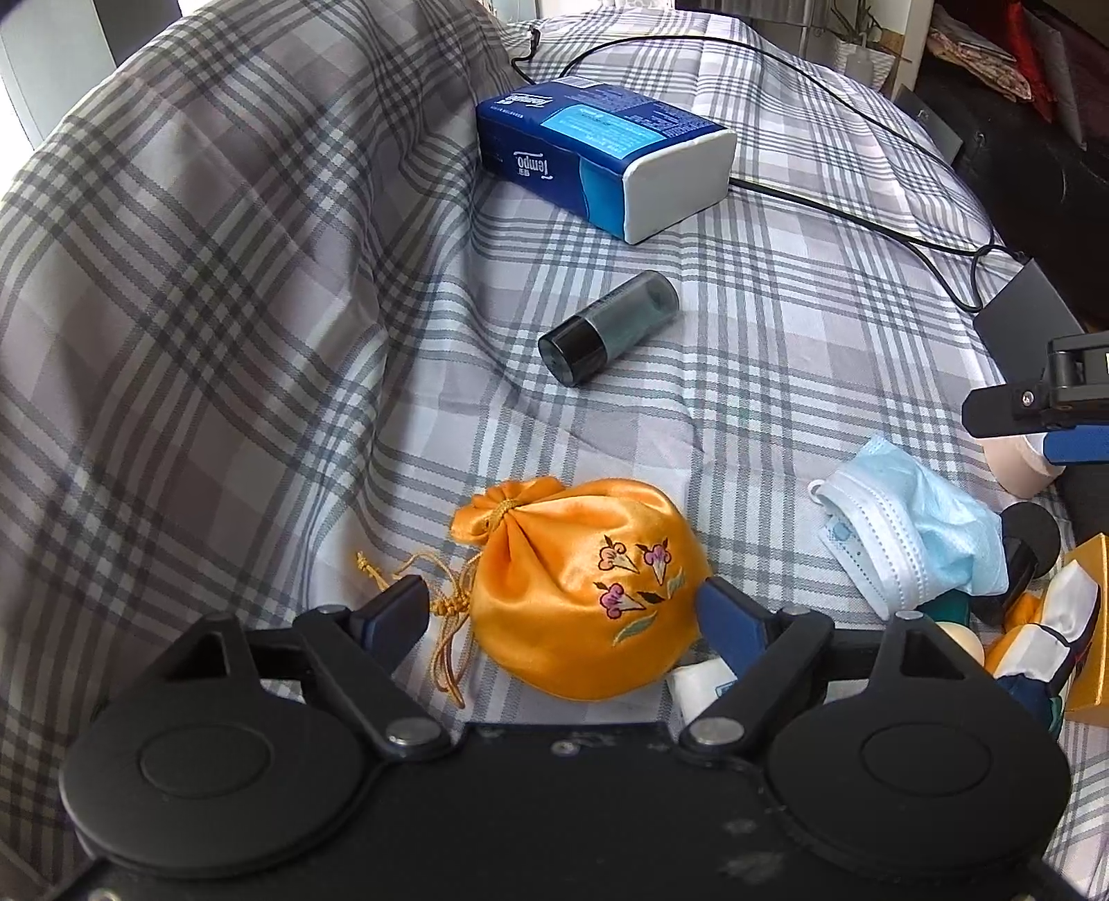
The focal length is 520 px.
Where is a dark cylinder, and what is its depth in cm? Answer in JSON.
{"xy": [610, 337], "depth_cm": 22.9}
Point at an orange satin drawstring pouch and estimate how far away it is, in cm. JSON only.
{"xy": [583, 590], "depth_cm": 14.1}
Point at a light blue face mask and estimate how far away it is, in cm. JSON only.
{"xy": [909, 527], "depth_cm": 13.7}
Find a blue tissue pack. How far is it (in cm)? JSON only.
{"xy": [604, 156], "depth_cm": 25.0}
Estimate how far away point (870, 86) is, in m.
0.75
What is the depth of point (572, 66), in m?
0.43
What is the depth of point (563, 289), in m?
0.28
